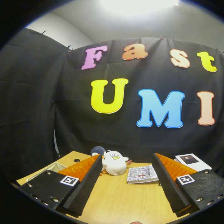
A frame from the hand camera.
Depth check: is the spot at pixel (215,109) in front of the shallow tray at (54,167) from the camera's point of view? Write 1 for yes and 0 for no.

0

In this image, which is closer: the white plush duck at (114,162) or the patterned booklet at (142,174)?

The patterned booklet is closer to the camera.

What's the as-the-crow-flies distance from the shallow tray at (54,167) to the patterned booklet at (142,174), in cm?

Best guess: 51.2 centimetres.

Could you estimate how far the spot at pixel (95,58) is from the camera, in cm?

It's 94.9 centimetres away.

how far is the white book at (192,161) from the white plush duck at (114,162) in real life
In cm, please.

Around 51.3 centimetres, point to point.

